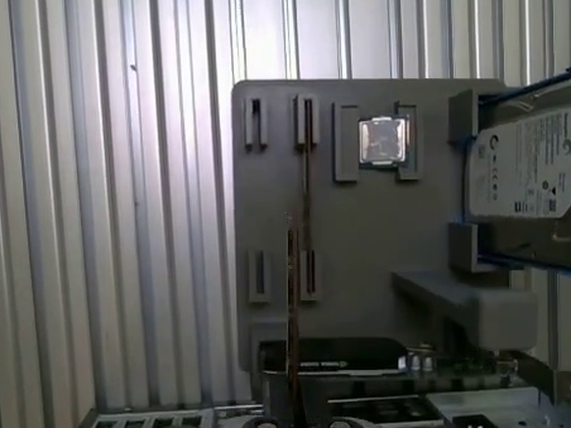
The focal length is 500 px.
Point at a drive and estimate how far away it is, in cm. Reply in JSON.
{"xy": [547, 173], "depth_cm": 27.5}
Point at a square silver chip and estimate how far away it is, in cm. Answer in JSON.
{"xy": [383, 142], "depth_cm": 35.5}
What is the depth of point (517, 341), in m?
0.239
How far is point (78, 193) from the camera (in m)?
0.363
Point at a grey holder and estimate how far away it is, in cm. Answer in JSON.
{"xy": [269, 206], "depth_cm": 36.3}
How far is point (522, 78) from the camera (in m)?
0.377
